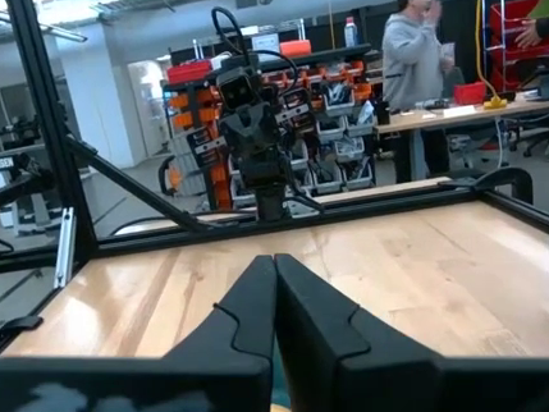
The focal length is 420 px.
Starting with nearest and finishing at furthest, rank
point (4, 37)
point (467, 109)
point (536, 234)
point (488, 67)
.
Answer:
point (536, 234), point (467, 109), point (488, 67), point (4, 37)

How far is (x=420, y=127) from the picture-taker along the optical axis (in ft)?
7.214

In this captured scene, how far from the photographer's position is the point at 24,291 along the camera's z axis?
8.842 feet

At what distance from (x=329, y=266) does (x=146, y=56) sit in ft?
15.326

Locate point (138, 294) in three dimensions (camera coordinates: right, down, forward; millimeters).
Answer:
(-196, 128, 582)

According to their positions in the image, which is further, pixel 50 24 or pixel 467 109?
pixel 50 24

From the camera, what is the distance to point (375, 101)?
2.298 meters

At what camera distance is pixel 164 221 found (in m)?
0.845

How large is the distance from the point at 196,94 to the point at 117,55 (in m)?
2.692

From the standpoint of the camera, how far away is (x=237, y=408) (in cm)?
3.6

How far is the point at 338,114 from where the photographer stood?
2.143 meters

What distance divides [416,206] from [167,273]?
445mm

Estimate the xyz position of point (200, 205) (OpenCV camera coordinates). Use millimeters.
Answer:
(-512, -5, 2809)

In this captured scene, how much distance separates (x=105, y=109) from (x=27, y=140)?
1.400 m

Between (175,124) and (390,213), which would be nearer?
(390,213)

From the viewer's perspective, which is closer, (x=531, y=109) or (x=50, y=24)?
(x=531, y=109)

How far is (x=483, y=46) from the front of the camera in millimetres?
3806

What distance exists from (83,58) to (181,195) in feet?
8.960

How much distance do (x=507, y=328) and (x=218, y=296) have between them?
321mm

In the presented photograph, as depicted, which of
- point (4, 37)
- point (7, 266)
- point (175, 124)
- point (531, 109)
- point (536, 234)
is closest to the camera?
point (536, 234)

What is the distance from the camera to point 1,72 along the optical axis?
417.3 cm

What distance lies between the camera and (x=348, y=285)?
1.736 ft

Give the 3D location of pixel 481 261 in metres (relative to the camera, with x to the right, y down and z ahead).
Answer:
(0.253, 0.068, 0.540)
